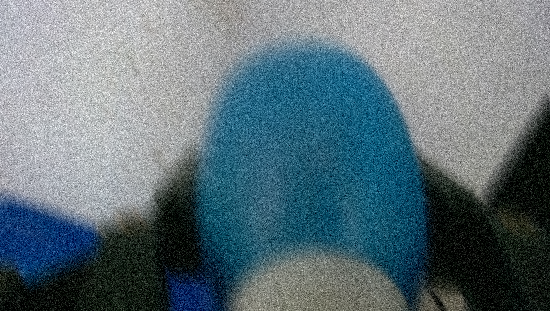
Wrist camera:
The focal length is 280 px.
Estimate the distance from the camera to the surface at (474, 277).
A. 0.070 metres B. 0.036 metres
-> A. 0.070 metres
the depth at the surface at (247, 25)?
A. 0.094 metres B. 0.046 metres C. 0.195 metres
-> C. 0.195 metres
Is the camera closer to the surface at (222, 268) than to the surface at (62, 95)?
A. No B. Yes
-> B. Yes
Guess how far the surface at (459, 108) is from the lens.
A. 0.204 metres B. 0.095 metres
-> A. 0.204 metres
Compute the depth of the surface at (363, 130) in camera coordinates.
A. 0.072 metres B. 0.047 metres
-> A. 0.072 metres
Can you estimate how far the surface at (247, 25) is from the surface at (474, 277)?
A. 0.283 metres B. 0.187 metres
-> B. 0.187 metres
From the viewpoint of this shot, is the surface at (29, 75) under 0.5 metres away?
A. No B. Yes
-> B. Yes
